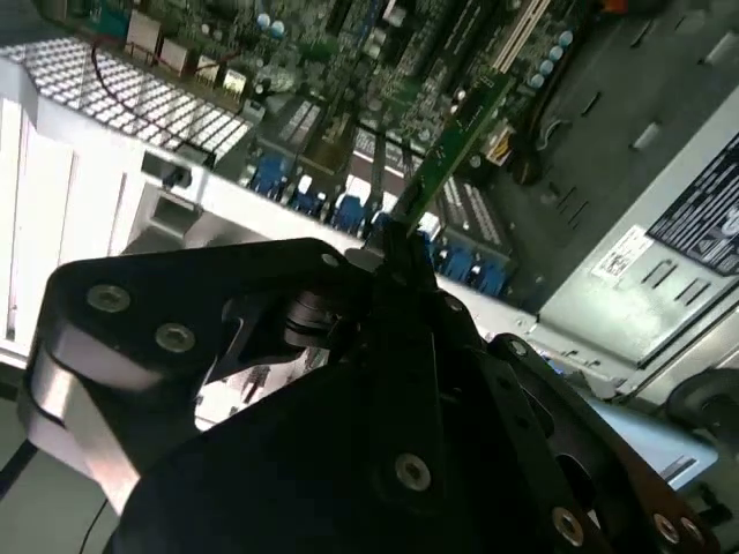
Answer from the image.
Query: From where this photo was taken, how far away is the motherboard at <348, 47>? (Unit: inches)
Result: Roughly 11.3 in from the viewpoint.
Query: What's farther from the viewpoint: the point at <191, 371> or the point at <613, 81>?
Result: The point at <613, 81>, I'd say.
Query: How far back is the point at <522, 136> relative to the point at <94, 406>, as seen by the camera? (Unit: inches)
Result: About 7.8 in further away.
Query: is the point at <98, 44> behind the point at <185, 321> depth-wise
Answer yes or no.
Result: yes
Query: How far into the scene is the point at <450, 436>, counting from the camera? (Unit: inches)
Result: That's 3.3 in.
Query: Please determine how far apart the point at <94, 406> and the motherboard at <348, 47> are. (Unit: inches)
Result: Around 10.9 in.
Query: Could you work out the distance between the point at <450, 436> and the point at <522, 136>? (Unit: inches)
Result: About 8.8 in, straight-line.
